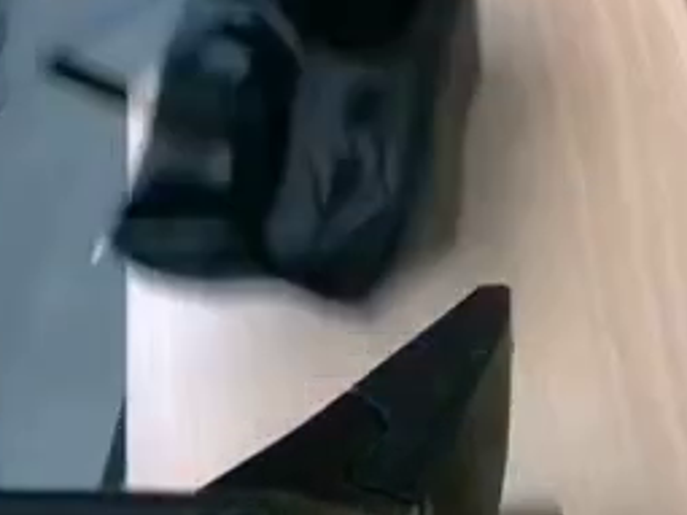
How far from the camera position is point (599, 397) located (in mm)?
189

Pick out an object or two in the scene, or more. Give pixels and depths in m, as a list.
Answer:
- stacks (305, 114): 0.218 m

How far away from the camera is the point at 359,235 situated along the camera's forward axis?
0.20m

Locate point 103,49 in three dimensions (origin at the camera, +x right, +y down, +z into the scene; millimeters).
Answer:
(-691, -618, 2726)

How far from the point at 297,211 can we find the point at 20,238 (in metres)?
2.64

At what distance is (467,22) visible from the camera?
0.666 feet

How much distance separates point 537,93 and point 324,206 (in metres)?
0.06

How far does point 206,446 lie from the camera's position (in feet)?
0.85

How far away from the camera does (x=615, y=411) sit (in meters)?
0.18

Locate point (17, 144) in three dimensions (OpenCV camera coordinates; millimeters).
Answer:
(-967, -354, 2885)

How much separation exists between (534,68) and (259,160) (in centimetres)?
7.2

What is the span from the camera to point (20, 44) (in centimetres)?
307.5

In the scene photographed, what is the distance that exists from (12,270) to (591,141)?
265.1 centimetres

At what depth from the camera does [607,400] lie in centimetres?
18.7

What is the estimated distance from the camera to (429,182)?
0.20m

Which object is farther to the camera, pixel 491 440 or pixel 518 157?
pixel 518 157

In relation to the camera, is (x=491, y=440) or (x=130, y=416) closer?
(x=491, y=440)

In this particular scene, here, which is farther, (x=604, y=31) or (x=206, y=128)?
(x=206, y=128)
